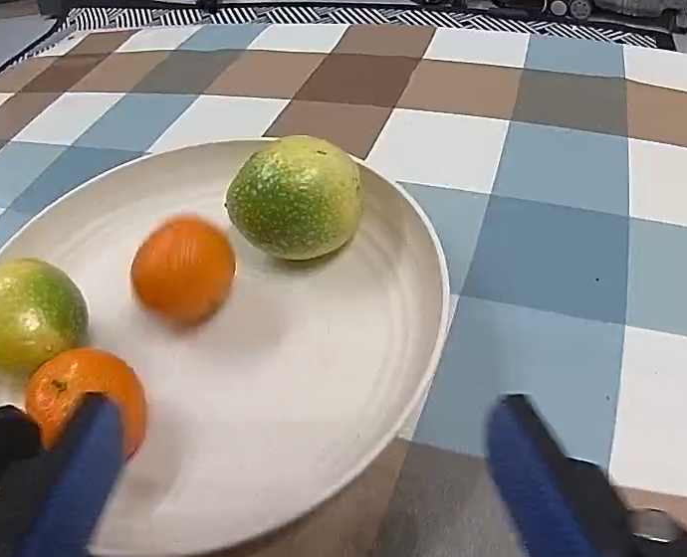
As far as I can tell, the spot at [378, 187] is 0.267 meters from the camera.
Seen from the camera, of the spot at [479, 530] and the spot at [508, 120] the further one is the spot at [508, 120].
Looking through the camera, the spot at [291, 253] is about 0.253 meters away.
The spot at [643, 1] appears at a camera distance of 1.425 meters.
